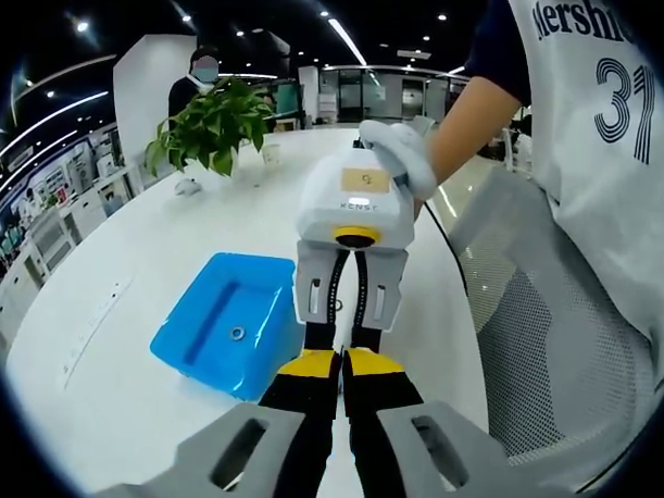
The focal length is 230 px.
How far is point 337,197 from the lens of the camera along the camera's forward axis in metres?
0.12

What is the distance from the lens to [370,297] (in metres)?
0.17

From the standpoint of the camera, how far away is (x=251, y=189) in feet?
2.02

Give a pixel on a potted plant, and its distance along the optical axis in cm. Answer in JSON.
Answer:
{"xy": [210, 120], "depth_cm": 44.1}

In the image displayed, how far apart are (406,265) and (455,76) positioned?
22.362 ft

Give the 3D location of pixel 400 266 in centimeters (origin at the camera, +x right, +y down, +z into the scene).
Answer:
(5.2, 1.4, 17.0)

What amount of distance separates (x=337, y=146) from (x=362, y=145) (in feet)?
3.21

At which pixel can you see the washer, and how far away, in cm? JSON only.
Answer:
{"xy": [238, 333], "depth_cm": 24.5}

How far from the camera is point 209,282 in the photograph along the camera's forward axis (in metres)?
0.27

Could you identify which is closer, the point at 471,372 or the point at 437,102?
the point at 471,372

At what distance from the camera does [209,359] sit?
0.21m

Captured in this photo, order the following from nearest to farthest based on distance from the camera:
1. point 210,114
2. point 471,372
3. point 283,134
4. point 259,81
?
1. point 471,372
2. point 210,114
3. point 283,134
4. point 259,81

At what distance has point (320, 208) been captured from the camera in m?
0.12

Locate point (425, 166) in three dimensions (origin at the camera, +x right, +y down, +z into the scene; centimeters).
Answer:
(5.6, -4.9, 12.3)

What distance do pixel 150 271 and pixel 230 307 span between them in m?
0.23

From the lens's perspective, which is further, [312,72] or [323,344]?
[312,72]

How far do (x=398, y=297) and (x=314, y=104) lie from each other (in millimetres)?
6645

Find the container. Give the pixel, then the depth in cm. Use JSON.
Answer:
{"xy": [205, 312], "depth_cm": 25.2}

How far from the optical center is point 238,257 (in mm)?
283

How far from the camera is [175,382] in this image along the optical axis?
185 millimetres
